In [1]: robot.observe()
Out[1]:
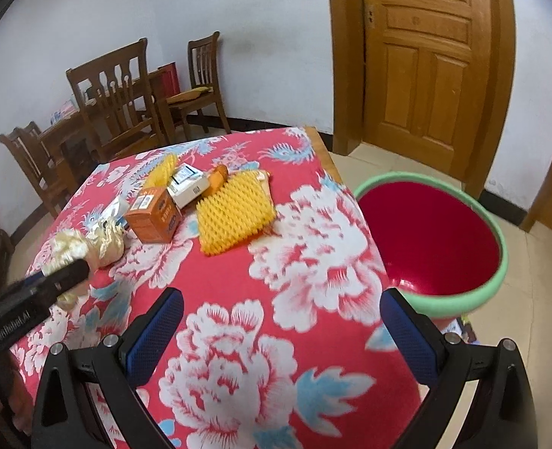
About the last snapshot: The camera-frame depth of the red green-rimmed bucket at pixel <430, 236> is 368 mm.
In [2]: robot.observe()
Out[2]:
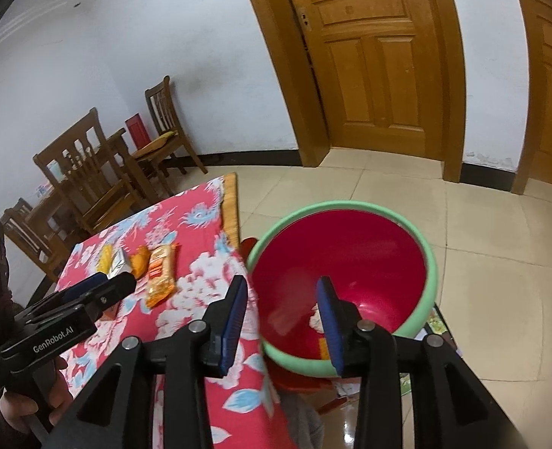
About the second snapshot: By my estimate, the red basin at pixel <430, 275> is 196 mm from the camera.
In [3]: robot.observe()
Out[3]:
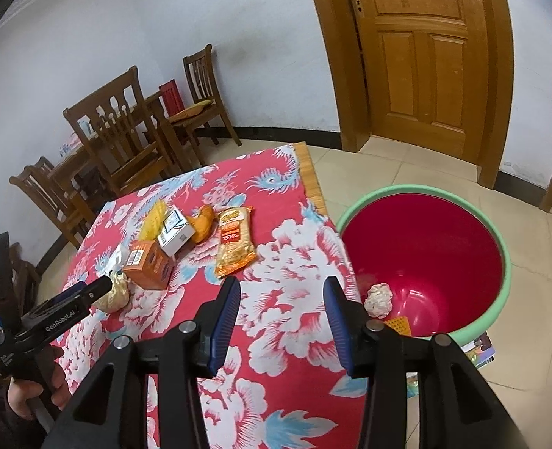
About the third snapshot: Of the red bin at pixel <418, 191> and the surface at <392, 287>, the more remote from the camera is the surface at <392, 287>.
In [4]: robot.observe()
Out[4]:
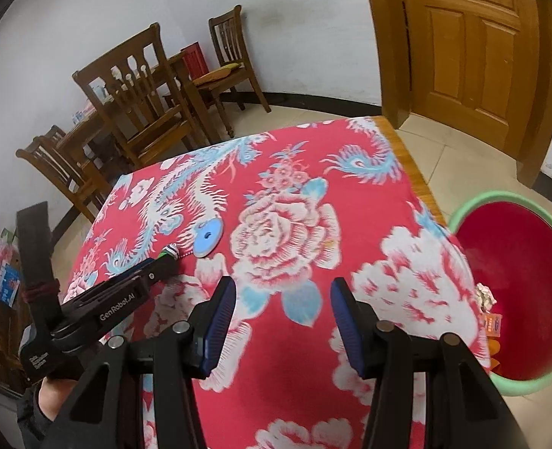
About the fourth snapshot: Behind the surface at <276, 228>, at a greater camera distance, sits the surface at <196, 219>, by 44 mm.
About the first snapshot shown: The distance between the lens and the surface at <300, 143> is 394 mm.
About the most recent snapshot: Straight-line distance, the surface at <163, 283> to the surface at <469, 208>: 363 mm.
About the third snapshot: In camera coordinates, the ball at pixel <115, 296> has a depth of 243 mm.
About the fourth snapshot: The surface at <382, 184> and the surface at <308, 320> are 161 mm apart.
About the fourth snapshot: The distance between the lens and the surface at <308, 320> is 169 mm.
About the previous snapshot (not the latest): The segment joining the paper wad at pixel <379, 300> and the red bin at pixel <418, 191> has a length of 228 mm.
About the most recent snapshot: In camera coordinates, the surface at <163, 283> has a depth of 231 mm.
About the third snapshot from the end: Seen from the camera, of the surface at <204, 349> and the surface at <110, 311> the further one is the surface at <110, 311>.
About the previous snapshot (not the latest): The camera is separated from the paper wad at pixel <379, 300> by 413 mm.
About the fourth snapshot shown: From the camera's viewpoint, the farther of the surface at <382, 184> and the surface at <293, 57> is the surface at <293, 57>.
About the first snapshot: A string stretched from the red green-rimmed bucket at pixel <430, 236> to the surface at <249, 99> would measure 1684 mm.
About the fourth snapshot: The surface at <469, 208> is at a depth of 203 mm.
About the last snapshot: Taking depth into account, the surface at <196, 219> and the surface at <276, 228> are 109 mm apart.
